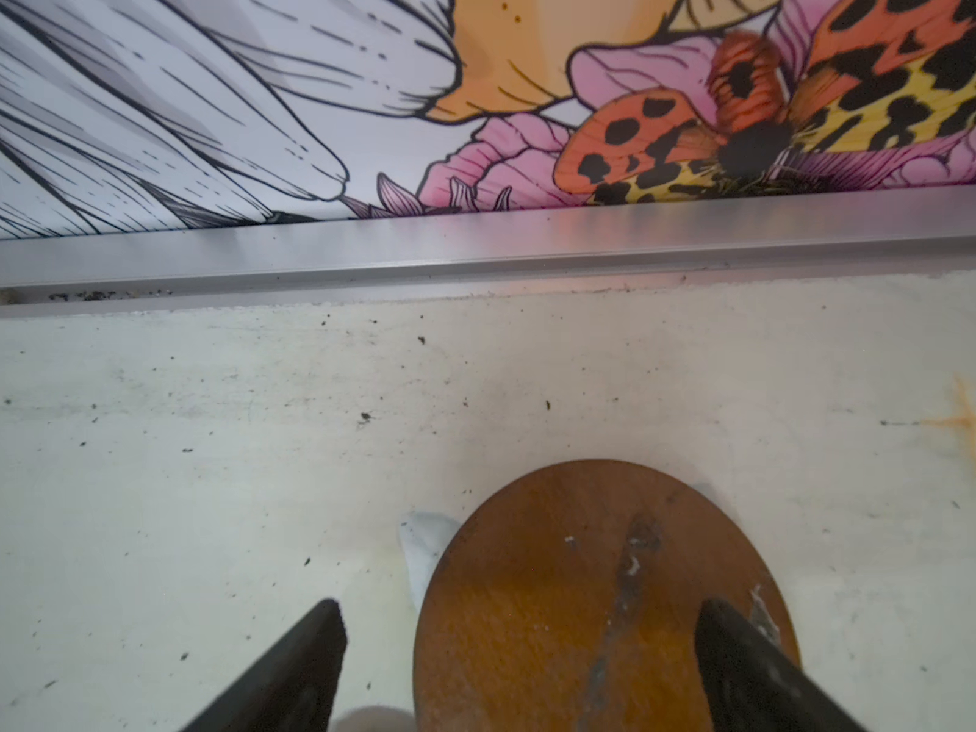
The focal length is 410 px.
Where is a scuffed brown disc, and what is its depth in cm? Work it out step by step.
Location: (582, 565)
Edges: (426, 596), (780, 596)
Apparent span = 780 - 426 = 354 px
True span: about 10.4 cm
Distance = focal length * true span / apparent span = 410 * 10.4 / 354 = 12.0 cm
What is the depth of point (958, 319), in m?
0.144
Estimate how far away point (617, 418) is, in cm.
14.3
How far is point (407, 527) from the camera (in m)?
0.138
